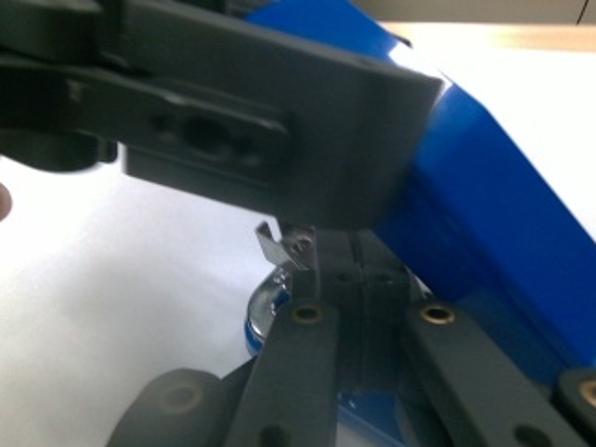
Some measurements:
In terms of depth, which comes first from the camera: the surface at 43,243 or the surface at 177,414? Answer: surface at 177,414
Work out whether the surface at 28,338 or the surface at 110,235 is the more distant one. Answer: surface at 110,235
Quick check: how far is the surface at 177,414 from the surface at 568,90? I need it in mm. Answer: 248
